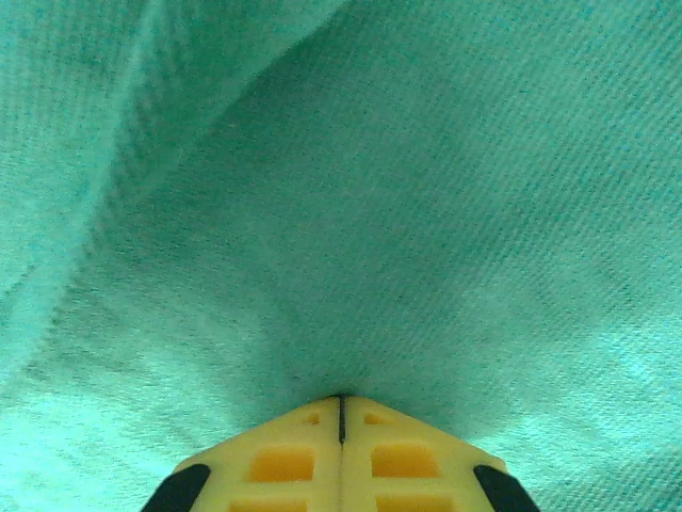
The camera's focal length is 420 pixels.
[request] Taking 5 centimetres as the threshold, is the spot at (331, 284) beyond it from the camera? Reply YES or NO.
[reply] YES
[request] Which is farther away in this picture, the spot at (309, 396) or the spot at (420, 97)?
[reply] the spot at (309, 396)
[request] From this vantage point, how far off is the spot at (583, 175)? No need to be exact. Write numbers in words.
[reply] seven centimetres
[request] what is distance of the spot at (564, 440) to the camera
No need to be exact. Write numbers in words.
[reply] nine centimetres
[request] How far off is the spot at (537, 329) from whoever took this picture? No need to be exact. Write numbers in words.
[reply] eight centimetres
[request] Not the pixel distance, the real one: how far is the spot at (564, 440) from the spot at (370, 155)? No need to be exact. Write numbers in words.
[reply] seven centimetres
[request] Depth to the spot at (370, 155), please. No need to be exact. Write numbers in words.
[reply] seven centimetres
